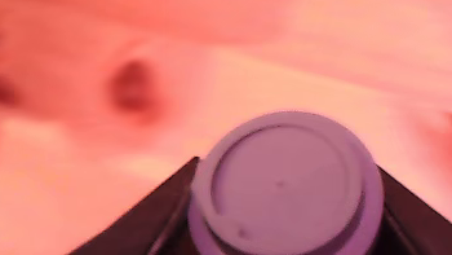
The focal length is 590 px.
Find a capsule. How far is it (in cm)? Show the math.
Pixel: (287, 203)
Edges: (195, 171), (374, 241)
Apparent size = sqrt((374 - 195)^2 + (241 - 171)^2) = 192 px
Real size: about 3.4 cm
Depth = focal length * real size / apparent size = 590 * 3.4 / 192 = 10.4 cm
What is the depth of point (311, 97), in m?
0.21
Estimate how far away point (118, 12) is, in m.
0.24
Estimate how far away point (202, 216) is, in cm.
10.3
